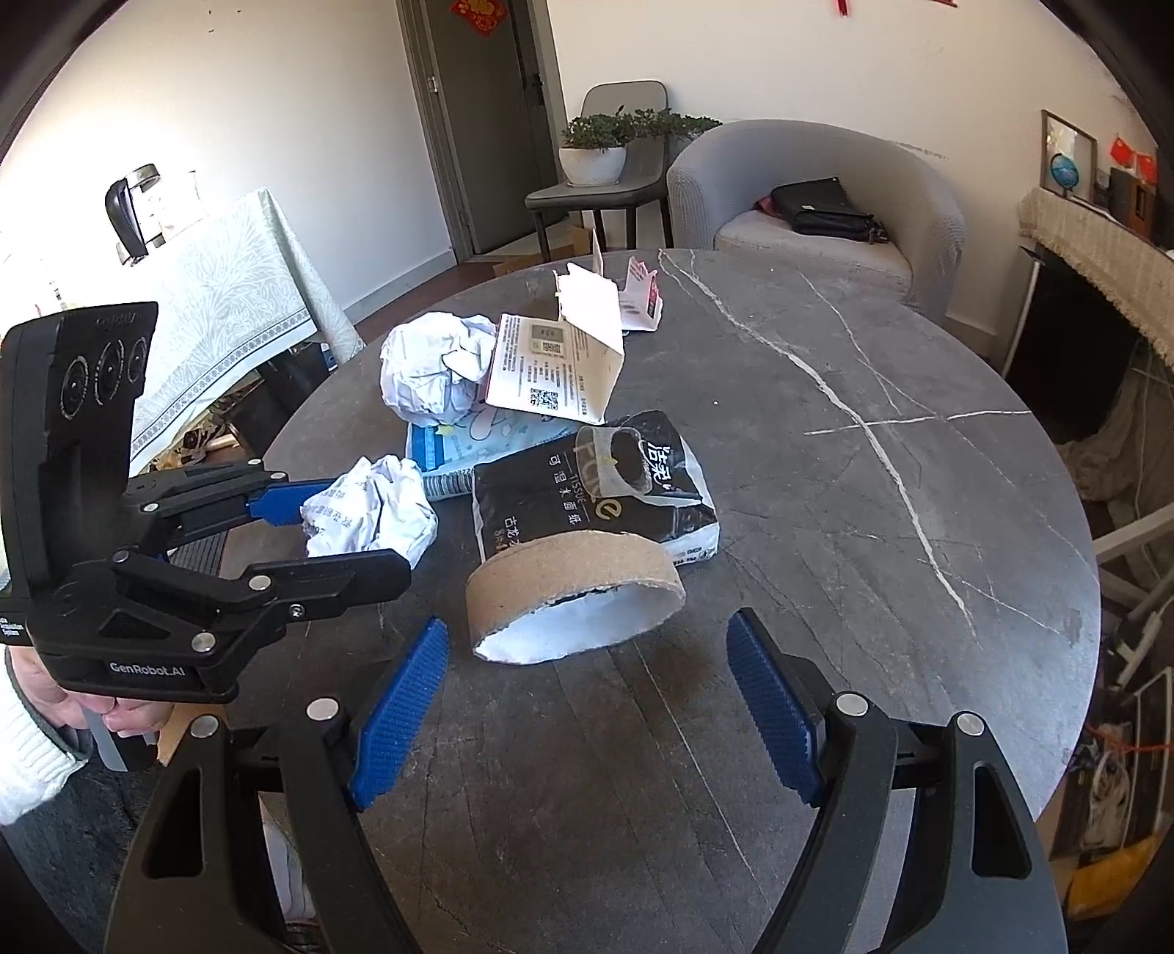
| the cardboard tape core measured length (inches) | 2.2 |
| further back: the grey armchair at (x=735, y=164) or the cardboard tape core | grey armchair |
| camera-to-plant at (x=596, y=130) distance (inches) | 39.0 |
